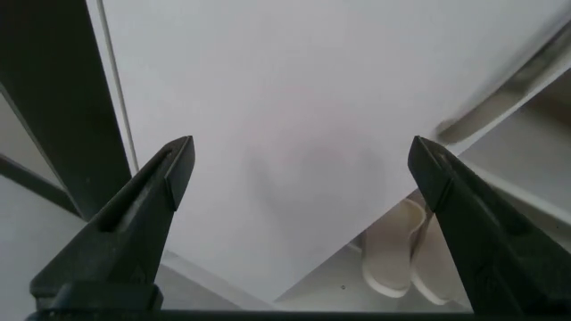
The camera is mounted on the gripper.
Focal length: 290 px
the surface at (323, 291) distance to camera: 56.5 cm
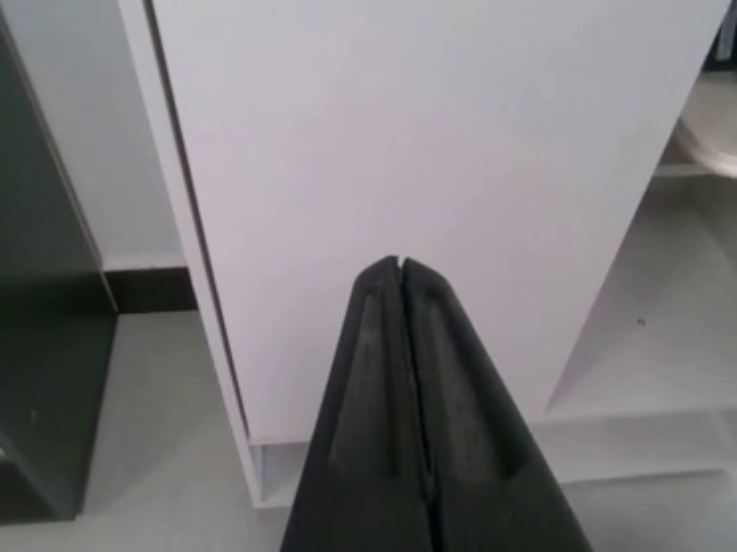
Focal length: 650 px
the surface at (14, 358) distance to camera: 46.4 cm
